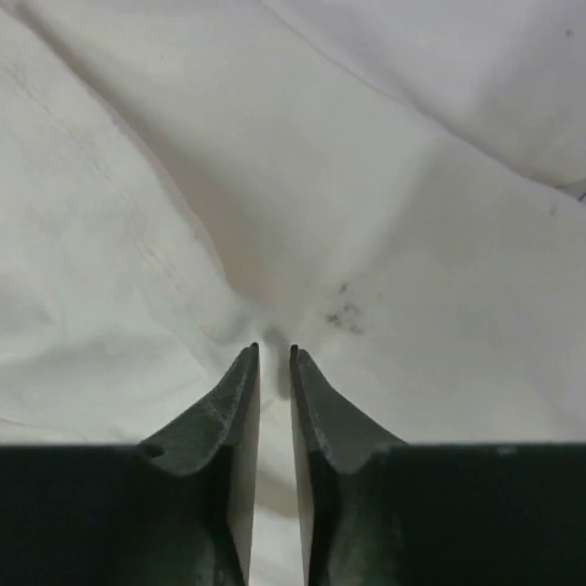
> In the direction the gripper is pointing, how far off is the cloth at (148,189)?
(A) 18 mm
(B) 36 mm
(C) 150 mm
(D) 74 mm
D
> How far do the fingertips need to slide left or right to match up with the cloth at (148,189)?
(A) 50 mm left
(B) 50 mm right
A
